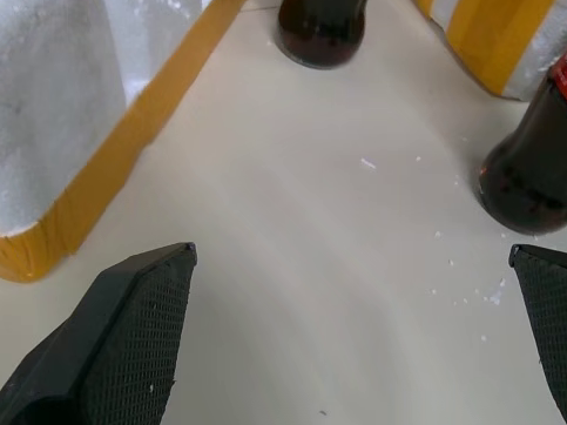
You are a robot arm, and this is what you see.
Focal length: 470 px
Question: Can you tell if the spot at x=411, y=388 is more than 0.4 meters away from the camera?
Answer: No.

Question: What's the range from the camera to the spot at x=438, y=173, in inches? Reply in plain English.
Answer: The camera is separated from the spot at x=438, y=173 by 10.2 inches.

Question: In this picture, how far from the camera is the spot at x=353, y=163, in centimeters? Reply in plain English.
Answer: Seen from the camera, the spot at x=353, y=163 lies at a depth of 25.3 centimeters.

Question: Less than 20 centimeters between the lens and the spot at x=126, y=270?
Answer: Yes.

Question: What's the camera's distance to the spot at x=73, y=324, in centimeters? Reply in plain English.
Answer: In this image, the depth of the spot at x=73, y=324 is roughly 6.8 centimeters.

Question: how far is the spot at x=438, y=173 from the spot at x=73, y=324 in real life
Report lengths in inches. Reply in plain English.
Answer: The distance from the spot at x=73, y=324 to the spot at x=438, y=173 is 8.9 inches.

